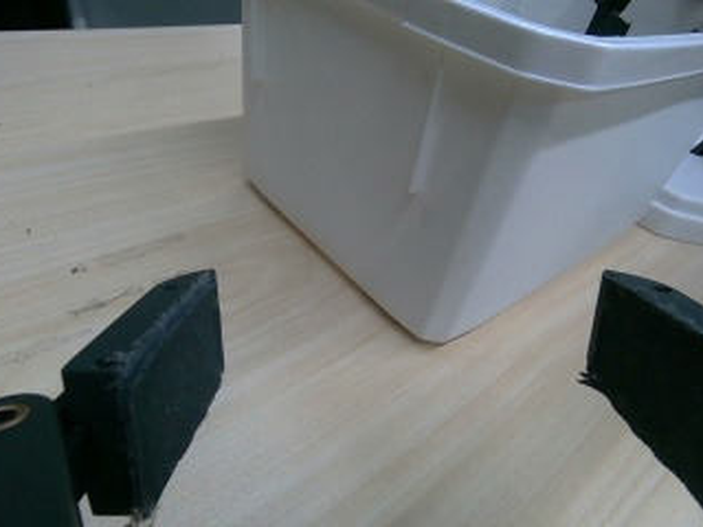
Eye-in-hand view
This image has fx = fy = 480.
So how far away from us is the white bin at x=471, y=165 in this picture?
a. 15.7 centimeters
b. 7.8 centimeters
a
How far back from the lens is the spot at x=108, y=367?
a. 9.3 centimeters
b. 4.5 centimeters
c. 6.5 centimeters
c
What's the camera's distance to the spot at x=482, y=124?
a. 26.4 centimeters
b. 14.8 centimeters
b
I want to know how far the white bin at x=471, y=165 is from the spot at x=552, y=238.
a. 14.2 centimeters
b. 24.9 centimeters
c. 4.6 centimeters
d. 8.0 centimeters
d
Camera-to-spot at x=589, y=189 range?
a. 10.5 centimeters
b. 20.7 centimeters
b
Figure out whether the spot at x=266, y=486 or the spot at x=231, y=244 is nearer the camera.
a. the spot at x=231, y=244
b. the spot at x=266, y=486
b
